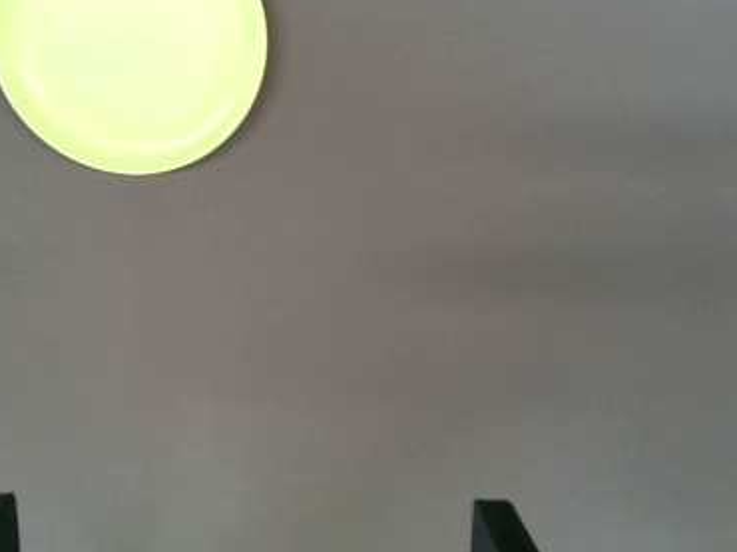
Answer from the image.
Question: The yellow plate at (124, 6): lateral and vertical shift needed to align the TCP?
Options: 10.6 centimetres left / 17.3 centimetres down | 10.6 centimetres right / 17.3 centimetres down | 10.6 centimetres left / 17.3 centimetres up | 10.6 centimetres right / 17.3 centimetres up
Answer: 10.6 centimetres left / 17.3 centimetres up

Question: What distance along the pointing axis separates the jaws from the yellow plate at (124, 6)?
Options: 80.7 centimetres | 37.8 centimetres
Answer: 37.8 centimetres

